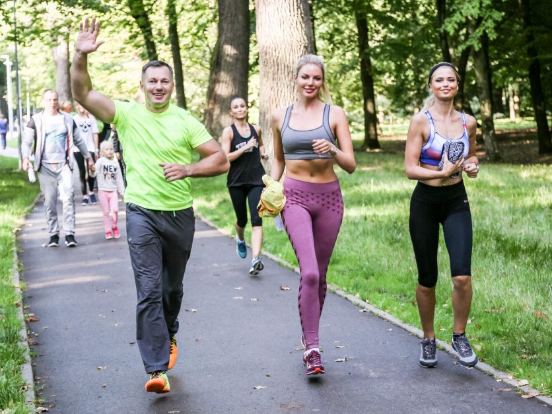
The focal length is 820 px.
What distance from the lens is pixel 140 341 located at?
5082 millimetres

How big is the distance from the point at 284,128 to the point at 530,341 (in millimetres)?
2423

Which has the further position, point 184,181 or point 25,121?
point 25,121

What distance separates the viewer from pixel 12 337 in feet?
21.0

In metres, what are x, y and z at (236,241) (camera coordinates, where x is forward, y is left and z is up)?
(10.76, 0.52, -0.46)

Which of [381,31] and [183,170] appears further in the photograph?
[381,31]

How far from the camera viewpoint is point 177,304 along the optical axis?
18.1 feet

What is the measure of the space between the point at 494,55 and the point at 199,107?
20.6 m

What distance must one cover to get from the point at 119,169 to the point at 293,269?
396 centimetres

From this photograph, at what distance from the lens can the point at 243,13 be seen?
21.7 metres

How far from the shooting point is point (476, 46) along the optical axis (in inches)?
928

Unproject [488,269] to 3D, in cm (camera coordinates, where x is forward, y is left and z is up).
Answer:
(863, -223, -66)

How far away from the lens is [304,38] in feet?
45.4

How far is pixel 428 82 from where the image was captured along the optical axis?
5684 millimetres

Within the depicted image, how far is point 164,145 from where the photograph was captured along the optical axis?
517 centimetres

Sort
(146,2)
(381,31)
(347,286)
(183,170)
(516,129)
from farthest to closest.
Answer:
1. (516,129)
2. (381,31)
3. (146,2)
4. (347,286)
5. (183,170)

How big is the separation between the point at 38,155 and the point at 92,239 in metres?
1.67

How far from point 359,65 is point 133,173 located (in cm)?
3270

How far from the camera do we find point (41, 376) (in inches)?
225

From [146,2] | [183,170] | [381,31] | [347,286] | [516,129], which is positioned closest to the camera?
[183,170]

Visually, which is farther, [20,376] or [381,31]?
[381,31]

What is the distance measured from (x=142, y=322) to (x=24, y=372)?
3.67ft

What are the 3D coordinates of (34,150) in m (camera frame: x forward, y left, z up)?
(11.62, 3.44, 0.80)
